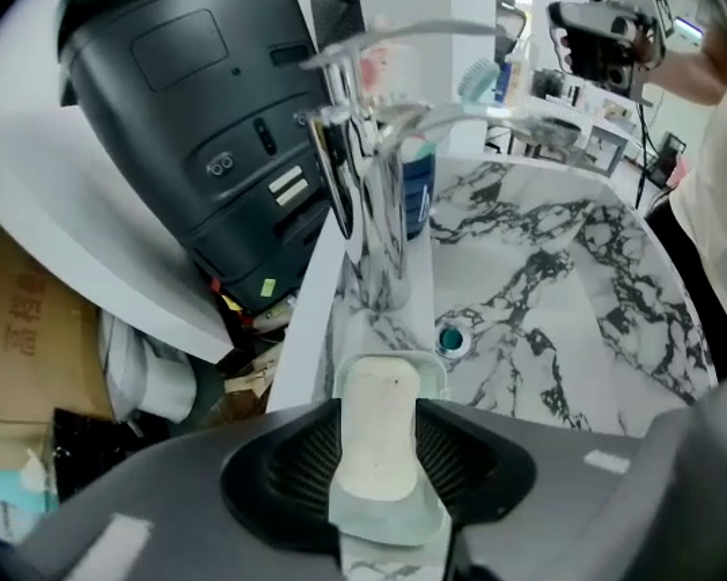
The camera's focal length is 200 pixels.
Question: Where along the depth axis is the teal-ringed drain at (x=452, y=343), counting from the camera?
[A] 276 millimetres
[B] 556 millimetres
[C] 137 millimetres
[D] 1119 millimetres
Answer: A

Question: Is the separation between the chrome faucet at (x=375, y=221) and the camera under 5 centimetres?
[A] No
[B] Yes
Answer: A

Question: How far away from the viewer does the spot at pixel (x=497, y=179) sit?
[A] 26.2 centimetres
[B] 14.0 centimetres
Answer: A

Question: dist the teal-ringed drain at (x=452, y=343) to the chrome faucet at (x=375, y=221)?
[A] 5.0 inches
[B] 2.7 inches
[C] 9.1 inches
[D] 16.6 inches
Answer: C

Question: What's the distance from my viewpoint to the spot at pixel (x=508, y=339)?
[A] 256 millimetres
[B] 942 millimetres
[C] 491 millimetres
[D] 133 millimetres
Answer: A

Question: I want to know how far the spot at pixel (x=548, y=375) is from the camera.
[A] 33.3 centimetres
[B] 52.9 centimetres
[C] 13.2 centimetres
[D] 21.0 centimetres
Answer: D

